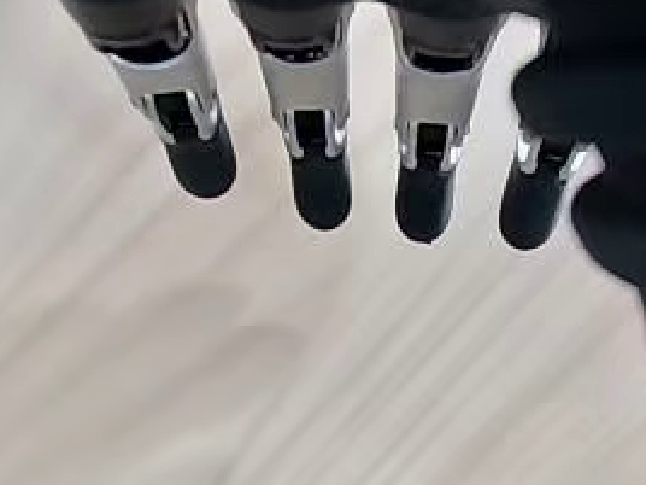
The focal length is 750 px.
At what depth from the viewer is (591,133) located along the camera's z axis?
6.7cm

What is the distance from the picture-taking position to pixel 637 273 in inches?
2.67

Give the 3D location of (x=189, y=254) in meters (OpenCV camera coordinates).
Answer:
(-0.031, 0.003, 0.182)

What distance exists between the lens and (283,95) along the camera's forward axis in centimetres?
14.0

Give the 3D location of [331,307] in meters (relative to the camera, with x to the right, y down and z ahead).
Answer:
(0.002, 0.017, 0.200)

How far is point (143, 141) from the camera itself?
17.1 centimetres

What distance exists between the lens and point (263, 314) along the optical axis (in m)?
0.194

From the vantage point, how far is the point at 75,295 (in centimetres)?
17.8

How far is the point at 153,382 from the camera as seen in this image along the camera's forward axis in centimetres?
19.2

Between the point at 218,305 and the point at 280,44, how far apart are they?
0.084 m

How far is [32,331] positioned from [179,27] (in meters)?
0.092

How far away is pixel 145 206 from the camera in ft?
0.576

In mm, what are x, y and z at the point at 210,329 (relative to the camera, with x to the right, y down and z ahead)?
(-28, 22, 191)

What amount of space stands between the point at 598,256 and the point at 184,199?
121 millimetres

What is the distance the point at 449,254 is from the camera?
0.204 m
